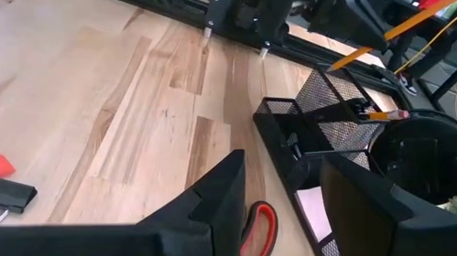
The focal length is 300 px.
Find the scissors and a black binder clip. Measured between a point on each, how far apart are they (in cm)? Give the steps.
Scissors: pixel (262, 208), depth ≈ 29.5 cm
Black binder clip: pixel (5, 195), depth ≈ 21.2 cm
Gap in the image plane ≈ 19.0 cm
Depth gap = 29.5 - 21.2 = 8.3 cm
Distance = sqrt(gap in the image plane^2 + depth gap^2) = sqrt(19.0^2 + 8.3^2) = 20.7 cm
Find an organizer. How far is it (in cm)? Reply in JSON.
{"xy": [310, 126], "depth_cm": 37.8}
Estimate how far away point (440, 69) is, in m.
3.401
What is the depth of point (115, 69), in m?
0.365
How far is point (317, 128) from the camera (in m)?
0.369
